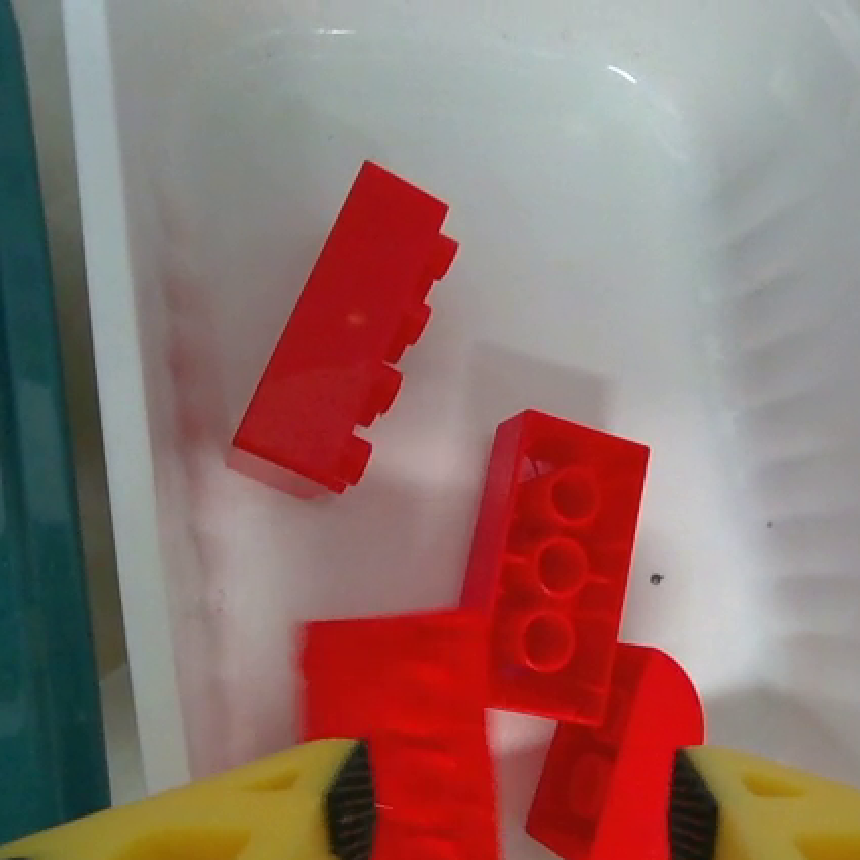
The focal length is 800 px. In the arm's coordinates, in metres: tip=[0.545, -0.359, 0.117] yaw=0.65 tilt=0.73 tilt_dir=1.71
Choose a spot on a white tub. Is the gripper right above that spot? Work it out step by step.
White tub: at (834, 405)
Where the gripper would land: (394, 726)
Error right in the picture: about 0.106 m
Error up in the picture: about 0.072 m
Picture right, in the arm's axes = (cos(yaw), sin(yaw)) = (cos(0.65), sin(0.65)) = (0.796, 0.605)
Picture up, in the arm's axes = (-sin(yaw), cos(yaw)) = (-0.605, 0.796)
Move = error right * picture right + error up * picture up = 0.106 * (0.796, 0.605) + 0.072 * (-0.605, 0.796) = (0.041, 0.121) m
New position = tip + move = (0.545, -0.359) + (0.041, 0.121) = (0.586, -0.238) m
Distance to move = sqrt(0.041^2 + 0.121^2) = 0.128 m
Lined up (within 0.02 m)? 0.128 >= 0.02, so no
